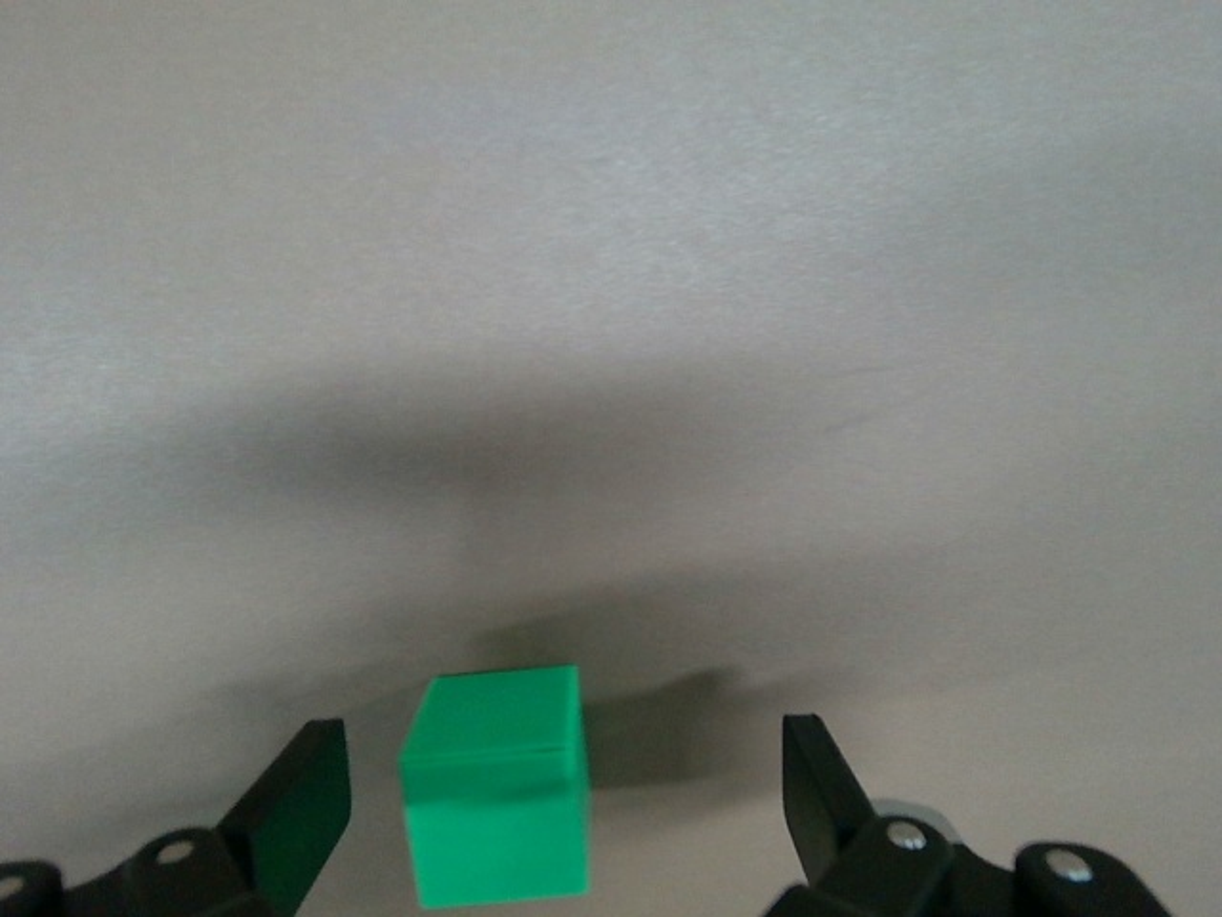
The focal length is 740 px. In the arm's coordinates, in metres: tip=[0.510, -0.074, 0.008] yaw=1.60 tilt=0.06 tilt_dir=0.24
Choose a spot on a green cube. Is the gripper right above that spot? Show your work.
Green cube: at (493, 774)
Where the gripper would land: (567, 730)
Gap right in the picture ≈ -0.014 m
Gap up in the picture ≈ 0.002 m
Picture right, in the arm's axes = (cos(yaw), sin(yaw)) = (cos(1.60), sin(1.60)) = (-0.029, 1.000)
Picture up, in the arm's axes = (-sin(yaw), cos(yaw)) = (-1.000, -0.029)
Move = gap right × picture right + gap up × picture up = -0.014 × (-0.029, 1.000) + 0.002 × (-1.000, -0.029) = (-0.002, -0.014) m
Goal = tip + move = (0.510, -0.074) + (-0.002, -0.014) = (0.508, -0.088) m
Distance to move = √((-0.002)² + (-0.014)²) = 0.014 m
Lined up (within 0.02 m)? 0.014 < 0.02, so yes
